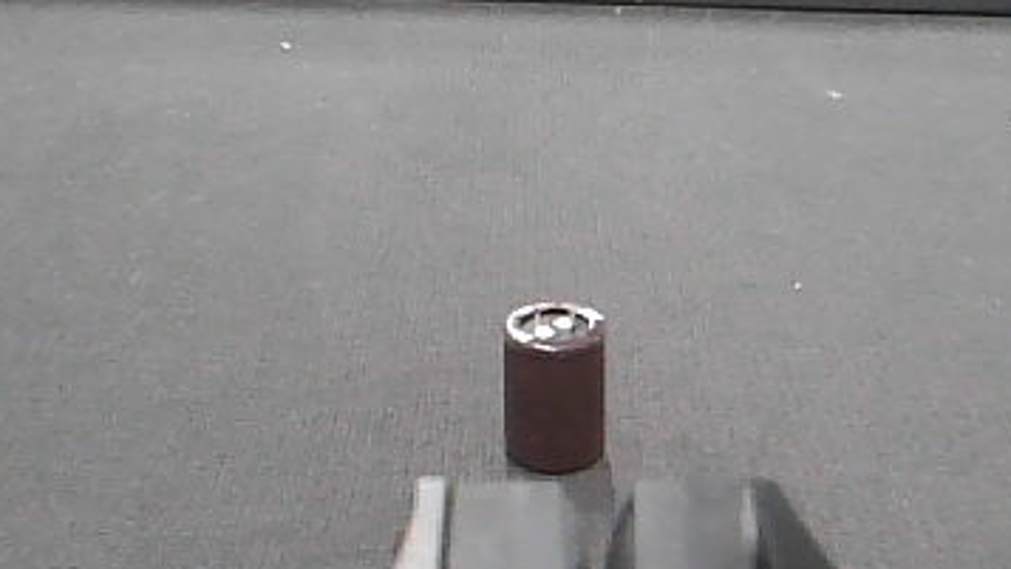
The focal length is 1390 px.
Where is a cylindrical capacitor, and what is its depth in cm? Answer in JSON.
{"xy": [556, 383], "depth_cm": 40.3}
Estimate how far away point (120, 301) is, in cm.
50.3
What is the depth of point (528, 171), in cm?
63.2
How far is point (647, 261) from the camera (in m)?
0.55
